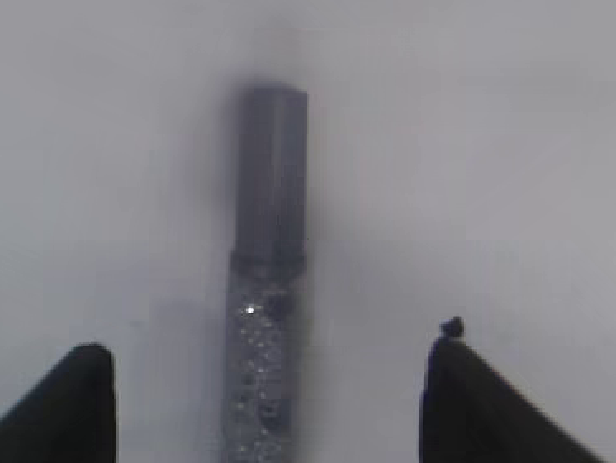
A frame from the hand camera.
> how far do I still have to push forward to be even with the silver glue pen near (x=265, y=379)
Roughly 1.9 cm.
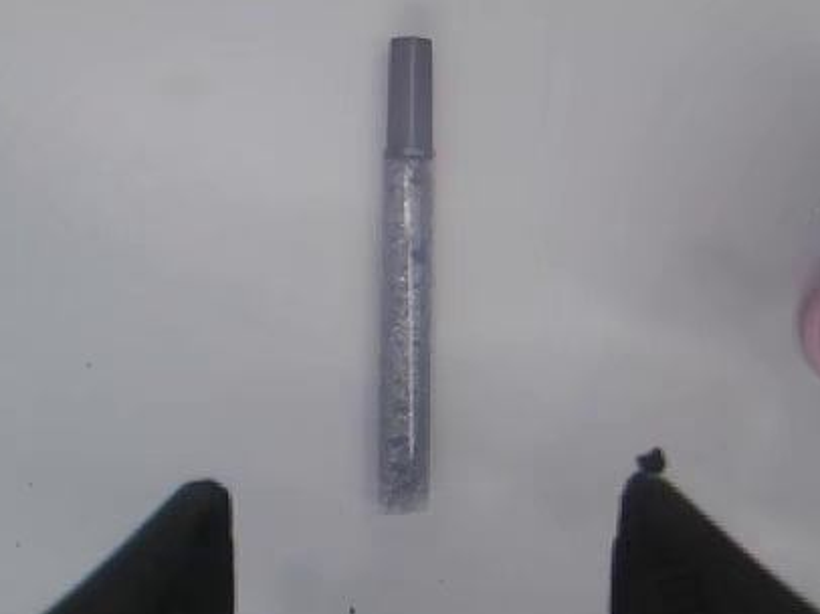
> how far do I still have to push forward to be even with the silver glitter pen near (x=406, y=271)
Roughly 15.0 cm.
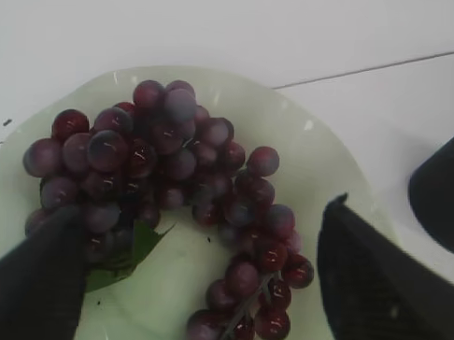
> how far do I still have to push forward to be even with the grapes near (x=149, y=149)
Roughly 9.8 cm.
